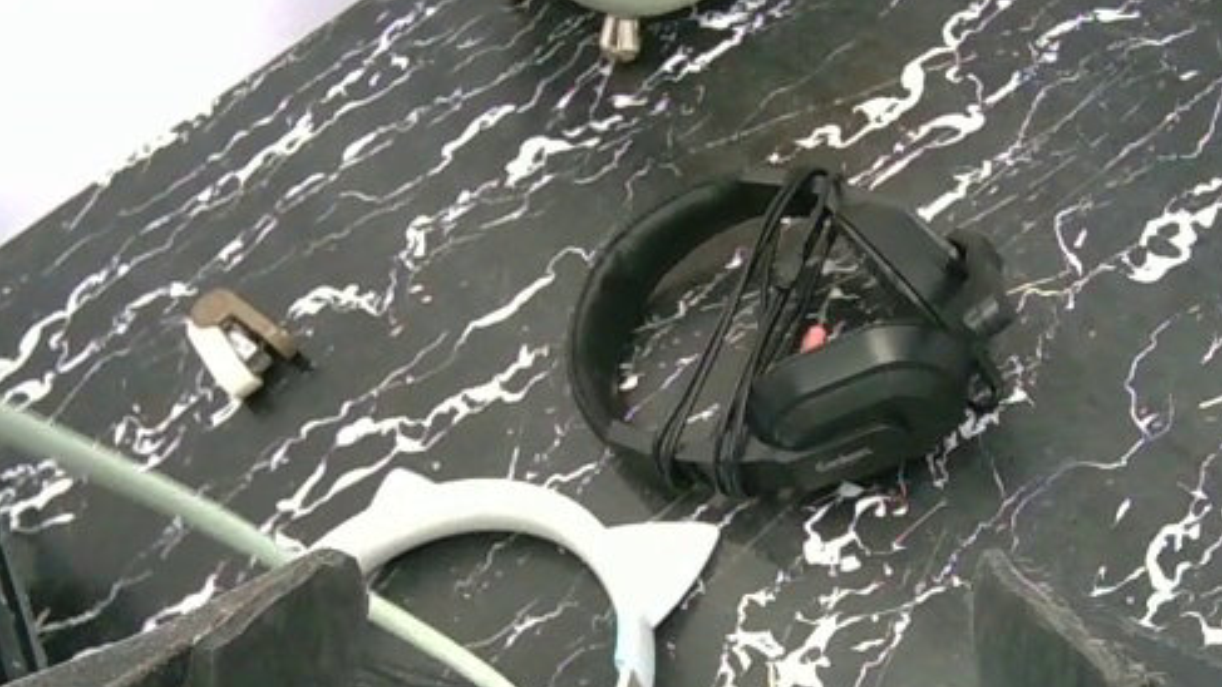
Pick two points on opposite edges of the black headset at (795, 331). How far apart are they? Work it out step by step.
Real size ≈ 19.9 cm
Edges: (571, 345), (1010, 318)
Size in pixels = √((1010 − 571)² + (345 − 318)²) = 440 px
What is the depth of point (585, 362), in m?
0.501
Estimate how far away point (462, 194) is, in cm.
62.9
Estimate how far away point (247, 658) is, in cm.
11.0
